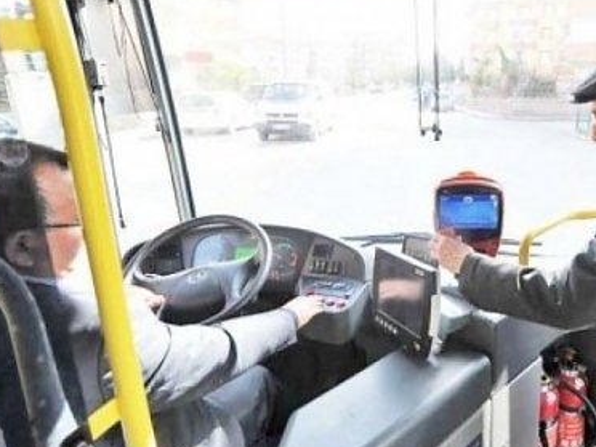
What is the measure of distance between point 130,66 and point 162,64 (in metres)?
0.13

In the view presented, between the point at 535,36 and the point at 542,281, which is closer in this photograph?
the point at 542,281

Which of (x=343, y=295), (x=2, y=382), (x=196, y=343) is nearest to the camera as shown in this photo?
(x=2, y=382)

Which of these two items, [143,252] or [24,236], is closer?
[24,236]

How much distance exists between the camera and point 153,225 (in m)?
2.94

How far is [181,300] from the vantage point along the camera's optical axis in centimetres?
193

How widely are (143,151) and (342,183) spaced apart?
2.92 ft

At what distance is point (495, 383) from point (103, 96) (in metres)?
1.81

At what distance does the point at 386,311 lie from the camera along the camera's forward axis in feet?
5.71

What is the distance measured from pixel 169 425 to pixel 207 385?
12 centimetres

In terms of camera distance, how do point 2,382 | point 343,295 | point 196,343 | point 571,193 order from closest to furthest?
point 2,382 → point 196,343 → point 343,295 → point 571,193

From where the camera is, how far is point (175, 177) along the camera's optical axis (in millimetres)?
2934

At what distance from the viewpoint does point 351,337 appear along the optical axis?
2025 millimetres

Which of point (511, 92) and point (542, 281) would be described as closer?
point (542, 281)

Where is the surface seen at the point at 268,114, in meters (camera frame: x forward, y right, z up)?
(2.69, -0.12, 0.46)

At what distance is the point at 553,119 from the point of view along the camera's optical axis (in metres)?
2.30

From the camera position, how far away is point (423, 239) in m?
1.75

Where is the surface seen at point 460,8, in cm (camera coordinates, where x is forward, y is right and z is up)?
(220, 59, 78)

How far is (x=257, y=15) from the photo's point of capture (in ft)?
8.23

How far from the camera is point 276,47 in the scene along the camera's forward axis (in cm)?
252

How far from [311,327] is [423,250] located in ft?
1.54

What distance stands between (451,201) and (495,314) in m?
0.39

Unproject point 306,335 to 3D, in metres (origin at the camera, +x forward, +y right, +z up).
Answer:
(2.00, 0.03, -0.37)
